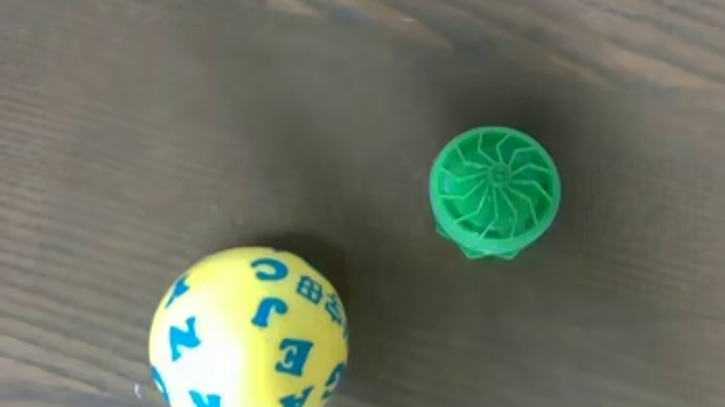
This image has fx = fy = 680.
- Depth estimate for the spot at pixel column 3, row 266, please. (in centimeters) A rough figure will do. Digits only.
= 29
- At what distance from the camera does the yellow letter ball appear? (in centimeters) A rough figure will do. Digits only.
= 21
